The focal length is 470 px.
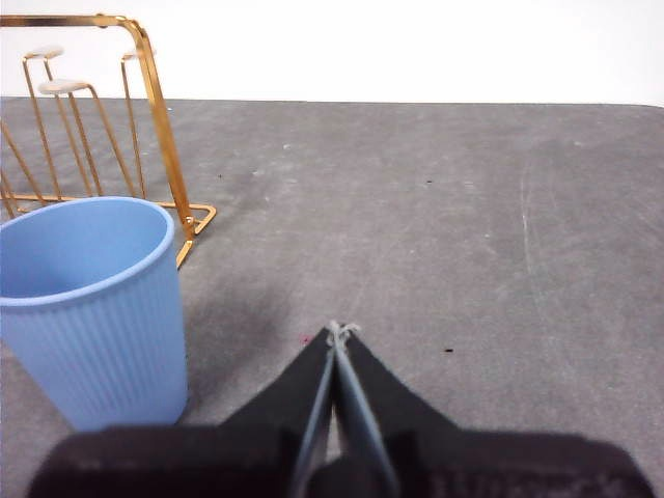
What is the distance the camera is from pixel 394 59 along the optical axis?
70.2 cm

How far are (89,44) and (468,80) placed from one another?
58.4cm

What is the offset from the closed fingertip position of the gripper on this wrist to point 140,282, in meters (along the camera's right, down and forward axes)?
(-0.080, -0.016, 0.064)

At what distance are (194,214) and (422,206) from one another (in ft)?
0.701

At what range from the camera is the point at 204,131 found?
24.51 inches

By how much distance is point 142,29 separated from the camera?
1.003ft

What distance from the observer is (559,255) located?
0.371m

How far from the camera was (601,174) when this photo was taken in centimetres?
49.4

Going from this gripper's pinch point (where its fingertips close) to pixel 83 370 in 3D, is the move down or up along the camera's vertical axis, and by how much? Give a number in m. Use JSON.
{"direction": "down", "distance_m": 0.020}

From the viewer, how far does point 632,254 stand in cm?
36.9

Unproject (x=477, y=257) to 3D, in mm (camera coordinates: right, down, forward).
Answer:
(108, 8, 369)

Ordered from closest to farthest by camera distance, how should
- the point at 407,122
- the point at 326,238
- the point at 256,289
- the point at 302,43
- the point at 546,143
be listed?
the point at 256,289 → the point at 326,238 → the point at 546,143 → the point at 407,122 → the point at 302,43

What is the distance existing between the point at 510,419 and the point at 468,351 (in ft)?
0.163

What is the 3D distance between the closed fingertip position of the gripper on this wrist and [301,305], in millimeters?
202

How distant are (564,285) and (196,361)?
0.845ft

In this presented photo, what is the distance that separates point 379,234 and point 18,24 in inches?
11.57

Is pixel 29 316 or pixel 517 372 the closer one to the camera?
pixel 29 316

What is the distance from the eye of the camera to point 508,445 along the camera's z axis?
56 millimetres

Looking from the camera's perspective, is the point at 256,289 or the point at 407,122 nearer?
the point at 256,289

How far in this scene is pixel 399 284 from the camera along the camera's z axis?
34.1 centimetres

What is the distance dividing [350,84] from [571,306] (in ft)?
1.709

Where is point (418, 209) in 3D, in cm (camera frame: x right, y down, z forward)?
(7.3, -3.6, 43.8)

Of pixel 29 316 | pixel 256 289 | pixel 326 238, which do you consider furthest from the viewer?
pixel 326 238

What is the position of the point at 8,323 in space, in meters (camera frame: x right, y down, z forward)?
(-0.120, 0.027, 0.170)

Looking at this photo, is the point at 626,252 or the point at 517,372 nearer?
the point at 517,372

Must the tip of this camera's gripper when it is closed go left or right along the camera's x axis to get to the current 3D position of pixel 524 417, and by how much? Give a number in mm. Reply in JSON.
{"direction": "right", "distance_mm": 95}

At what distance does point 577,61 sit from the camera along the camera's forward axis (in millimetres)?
680
